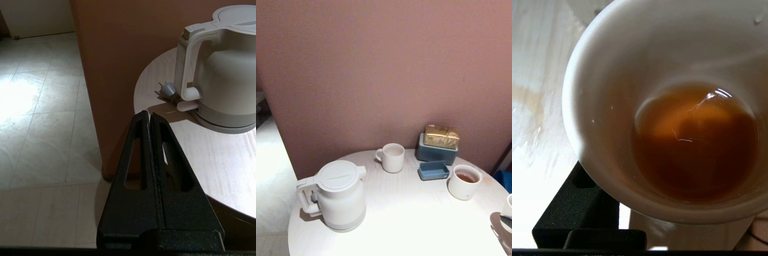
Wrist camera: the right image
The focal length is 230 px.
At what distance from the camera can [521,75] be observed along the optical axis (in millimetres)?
203

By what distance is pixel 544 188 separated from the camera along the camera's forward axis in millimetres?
193

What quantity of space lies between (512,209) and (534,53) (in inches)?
4.89

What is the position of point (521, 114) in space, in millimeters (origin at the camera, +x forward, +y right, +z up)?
(200, -93, 11)

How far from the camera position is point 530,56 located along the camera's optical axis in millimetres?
204

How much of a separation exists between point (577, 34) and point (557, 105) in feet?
0.20

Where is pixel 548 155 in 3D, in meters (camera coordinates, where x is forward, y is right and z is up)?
(0.197, -0.072, -0.022)

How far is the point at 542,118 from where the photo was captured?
19.9 cm

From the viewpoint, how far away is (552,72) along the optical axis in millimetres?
201

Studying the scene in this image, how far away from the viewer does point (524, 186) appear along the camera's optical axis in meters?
0.20

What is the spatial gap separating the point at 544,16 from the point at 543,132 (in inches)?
3.83

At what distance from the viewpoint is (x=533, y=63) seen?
20.3 cm

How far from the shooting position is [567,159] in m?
0.20

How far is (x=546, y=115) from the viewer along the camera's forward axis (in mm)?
198

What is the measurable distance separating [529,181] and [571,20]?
13.5cm

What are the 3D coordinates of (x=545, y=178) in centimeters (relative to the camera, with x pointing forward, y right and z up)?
(19.5, -7.3, -3.9)
